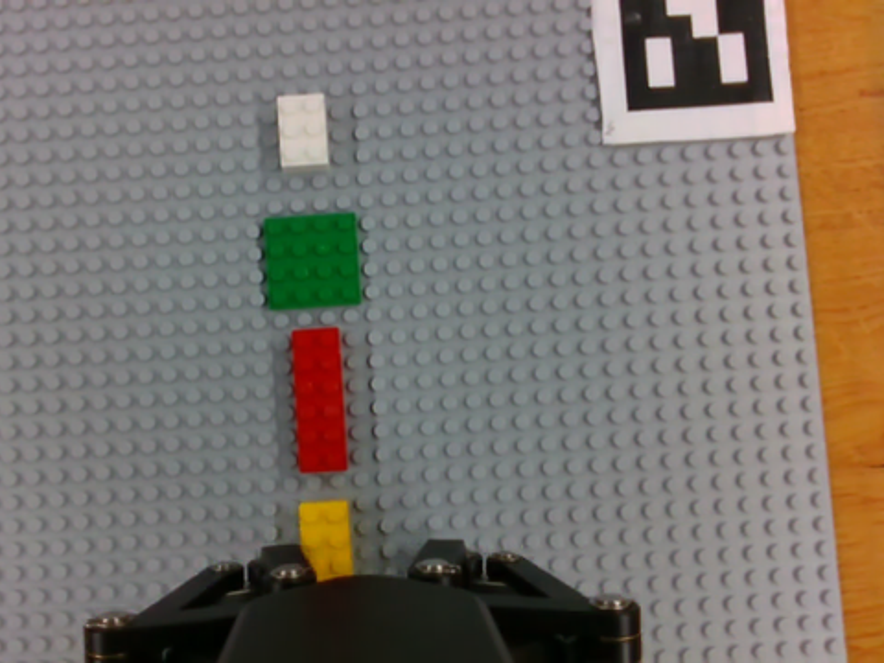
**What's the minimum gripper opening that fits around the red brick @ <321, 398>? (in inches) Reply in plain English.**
The physical width of the red brick @ <321, 398> comes out to 0.6 inches.

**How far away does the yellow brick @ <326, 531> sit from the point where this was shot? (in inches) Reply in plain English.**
The estimated depth of the yellow brick @ <326, 531> from the camera is 10.7 inches.

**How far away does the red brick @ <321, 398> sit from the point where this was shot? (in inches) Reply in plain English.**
The depth at the red brick @ <321, 398> is 10.8 inches.

